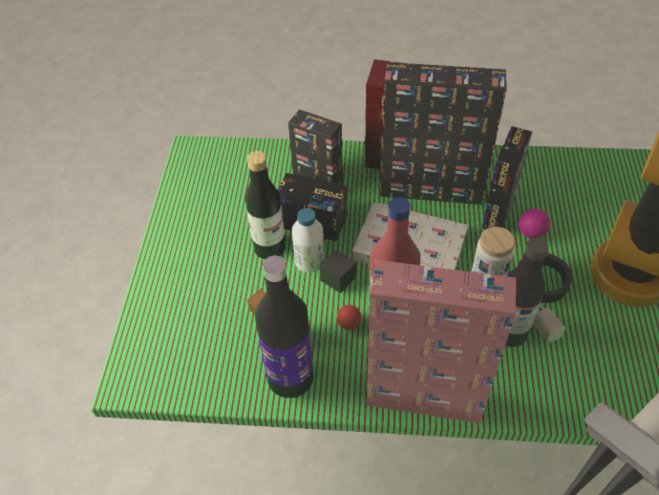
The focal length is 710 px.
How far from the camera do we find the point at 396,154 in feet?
4.263

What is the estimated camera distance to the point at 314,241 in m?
1.217

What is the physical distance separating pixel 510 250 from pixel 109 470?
130.4 centimetres

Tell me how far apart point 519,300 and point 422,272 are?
253 millimetres

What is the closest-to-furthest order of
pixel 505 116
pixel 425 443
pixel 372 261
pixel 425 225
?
pixel 372 261, pixel 425 225, pixel 425 443, pixel 505 116

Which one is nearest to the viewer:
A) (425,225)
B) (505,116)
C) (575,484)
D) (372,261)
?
(575,484)

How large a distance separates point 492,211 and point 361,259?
25.5 centimetres

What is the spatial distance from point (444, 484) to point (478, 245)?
0.922 m

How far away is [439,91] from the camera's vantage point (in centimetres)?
117.5

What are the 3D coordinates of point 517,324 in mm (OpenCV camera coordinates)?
(298, 122, 1122)

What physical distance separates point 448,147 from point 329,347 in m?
0.416

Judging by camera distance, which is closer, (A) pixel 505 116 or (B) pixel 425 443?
(B) pixel 425 443

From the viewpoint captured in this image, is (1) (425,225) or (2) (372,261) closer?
(2) (372,261)

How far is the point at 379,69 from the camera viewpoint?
130.6 centimetres

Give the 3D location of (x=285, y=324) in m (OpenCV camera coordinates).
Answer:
(-0.061, 0.106, 0.974)

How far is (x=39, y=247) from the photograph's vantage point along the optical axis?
7.847 feet

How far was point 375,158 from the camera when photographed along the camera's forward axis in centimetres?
141.9

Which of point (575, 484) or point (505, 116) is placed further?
point (505, 116)

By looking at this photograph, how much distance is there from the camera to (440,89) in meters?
1.172

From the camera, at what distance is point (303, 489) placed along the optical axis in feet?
6.079

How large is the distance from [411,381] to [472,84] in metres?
0.497

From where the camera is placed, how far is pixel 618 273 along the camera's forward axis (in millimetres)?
1219

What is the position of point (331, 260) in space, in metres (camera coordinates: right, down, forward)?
(0.004, 0.023, 1.241)
